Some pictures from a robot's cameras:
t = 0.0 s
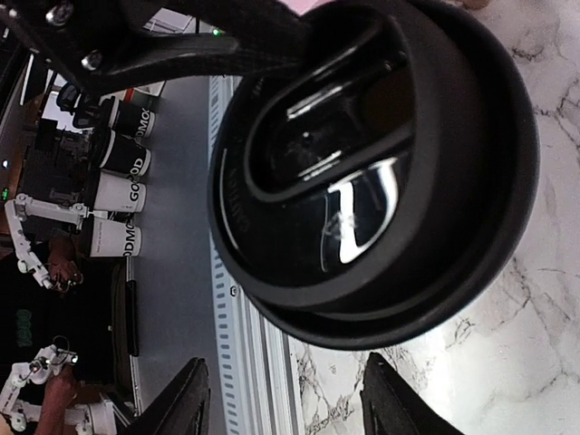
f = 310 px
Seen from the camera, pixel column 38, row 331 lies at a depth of 73.6 cm.
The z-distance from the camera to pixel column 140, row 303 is 54.5 cm.
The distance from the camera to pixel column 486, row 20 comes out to 13.5 cm.
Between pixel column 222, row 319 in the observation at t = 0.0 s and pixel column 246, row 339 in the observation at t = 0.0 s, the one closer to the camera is pixel column 246, row 339 in the observation at t = 0.0 s.
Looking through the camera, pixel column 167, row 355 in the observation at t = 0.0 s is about 42.1 cm away.
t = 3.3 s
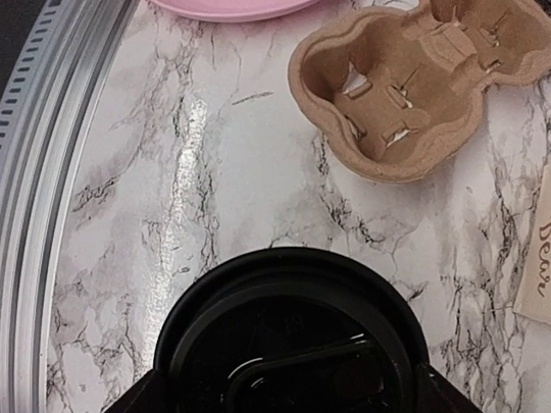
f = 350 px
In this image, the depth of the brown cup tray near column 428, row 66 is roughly 19.3 cm.
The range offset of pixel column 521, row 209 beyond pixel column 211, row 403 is 11.8 cm.
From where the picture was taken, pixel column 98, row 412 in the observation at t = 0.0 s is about 68.7 cm away.
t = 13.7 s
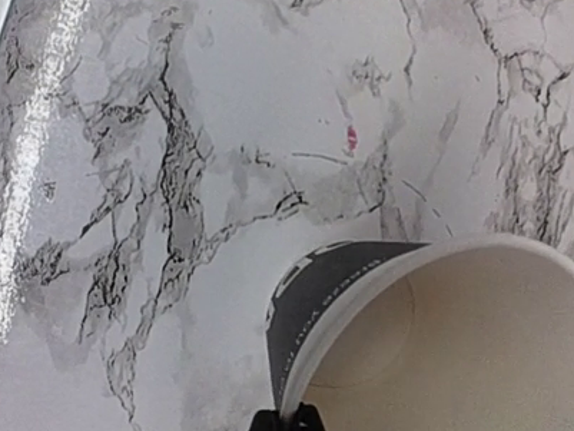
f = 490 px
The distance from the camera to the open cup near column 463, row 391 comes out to 14.4 cm.
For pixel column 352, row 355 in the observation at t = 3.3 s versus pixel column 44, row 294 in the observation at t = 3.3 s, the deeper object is pixel column 44, row 294 in the observation at t = 3.3 s.
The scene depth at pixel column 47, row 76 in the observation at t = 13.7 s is 16.7 cm.
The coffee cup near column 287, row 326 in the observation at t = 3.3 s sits 9.1 cm from the camera.
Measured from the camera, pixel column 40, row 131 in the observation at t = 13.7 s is 16.9 cm away.
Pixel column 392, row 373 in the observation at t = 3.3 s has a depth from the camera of 8.3 cm.
